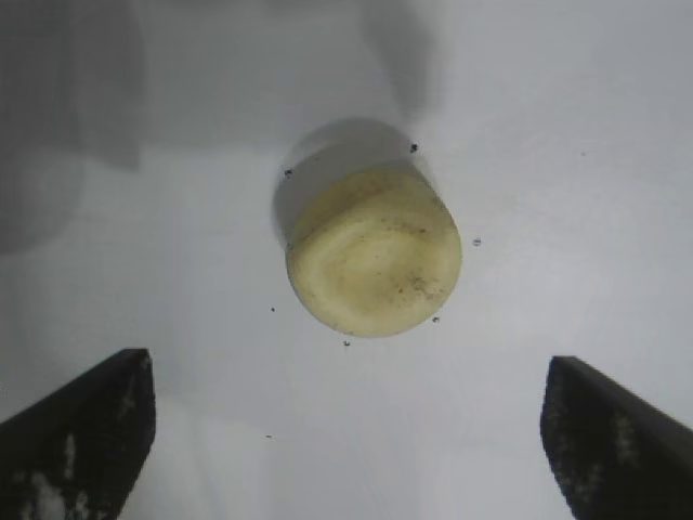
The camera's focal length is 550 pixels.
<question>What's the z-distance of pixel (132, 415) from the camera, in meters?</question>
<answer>0.109 m.</answer>
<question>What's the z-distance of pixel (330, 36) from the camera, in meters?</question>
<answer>0.192 m.</answer>
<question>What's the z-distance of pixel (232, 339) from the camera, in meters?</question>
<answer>0.229 m.</answer>
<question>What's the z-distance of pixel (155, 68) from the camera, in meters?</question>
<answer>0.199 m.</answer>
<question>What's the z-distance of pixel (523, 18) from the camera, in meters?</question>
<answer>0.187 m.</answer>
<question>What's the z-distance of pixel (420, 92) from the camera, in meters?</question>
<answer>0.196 m.</answer>
